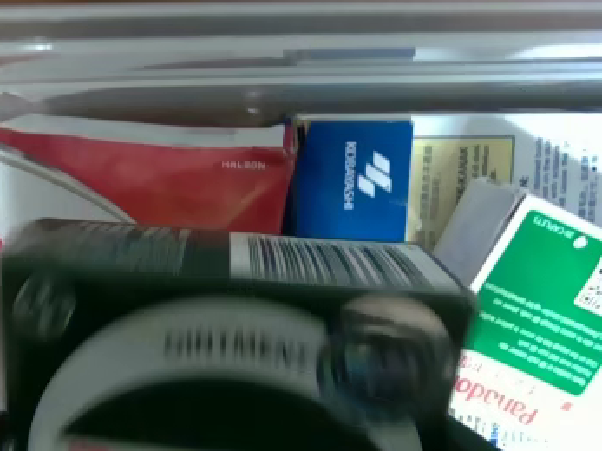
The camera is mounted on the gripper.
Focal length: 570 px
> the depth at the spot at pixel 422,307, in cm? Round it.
~7 centimeters.
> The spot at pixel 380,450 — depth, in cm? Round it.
~7 centimeters.
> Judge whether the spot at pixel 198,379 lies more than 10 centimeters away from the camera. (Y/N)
N.
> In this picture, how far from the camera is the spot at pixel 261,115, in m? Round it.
~0.17 meters.
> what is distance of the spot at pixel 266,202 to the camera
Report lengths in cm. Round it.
~12 centimeters.
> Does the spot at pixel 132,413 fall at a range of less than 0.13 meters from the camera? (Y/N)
Y.
